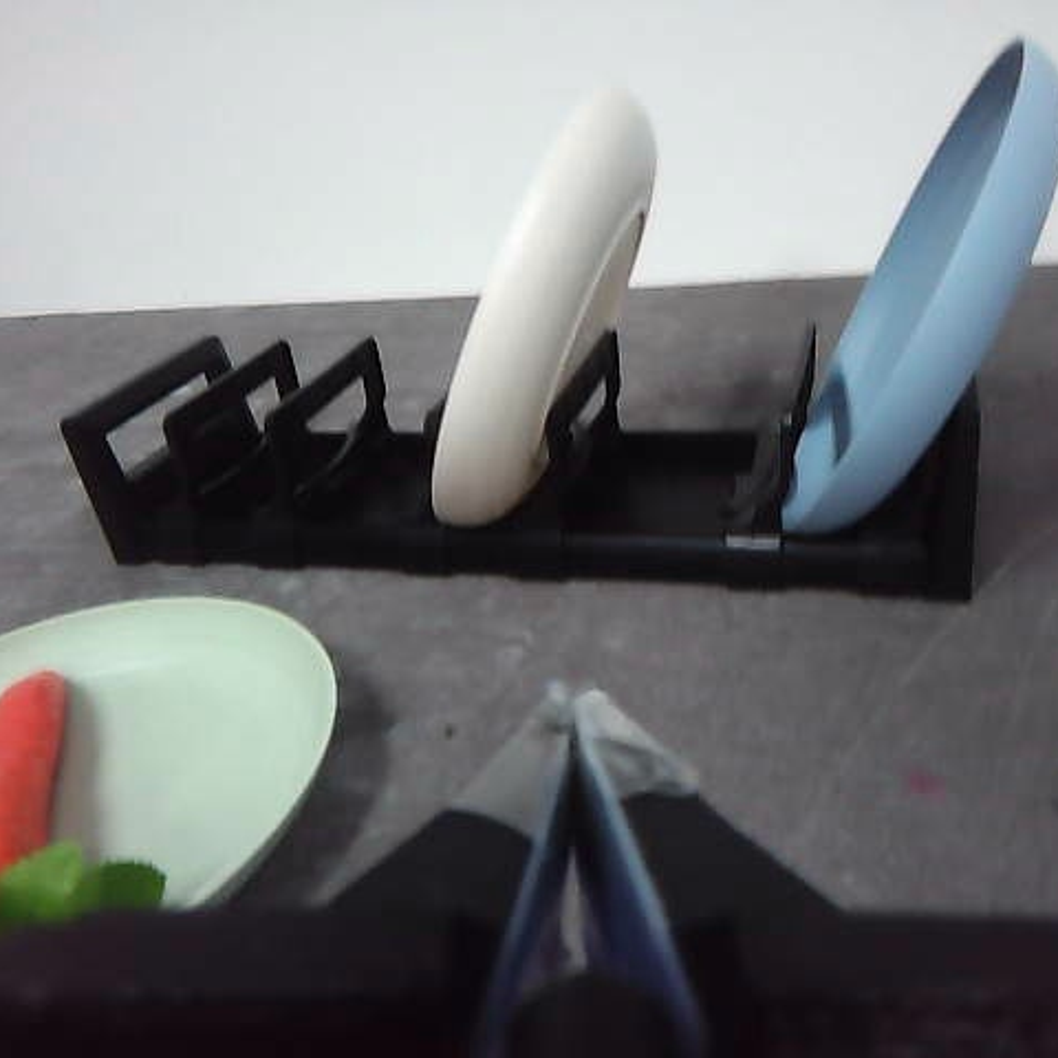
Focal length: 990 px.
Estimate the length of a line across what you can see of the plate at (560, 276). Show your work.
Real size ≈ 17.7 cm
Edges: (454, 524), (637, 103)
Size in pixels = √((637 − 454)² + (524 − 103)²) = 459 px
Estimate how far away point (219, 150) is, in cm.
81.5
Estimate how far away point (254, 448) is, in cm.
52.6
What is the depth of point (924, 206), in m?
0.431
